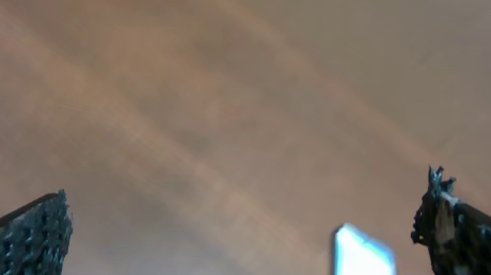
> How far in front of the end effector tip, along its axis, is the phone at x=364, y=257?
roughly 191 millimeters
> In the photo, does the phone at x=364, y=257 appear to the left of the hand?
no
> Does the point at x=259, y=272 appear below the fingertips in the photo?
yes
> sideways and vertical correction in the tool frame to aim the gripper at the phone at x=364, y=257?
right: 142 millimeters; down: 261 millimeters
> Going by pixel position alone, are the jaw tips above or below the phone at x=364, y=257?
above
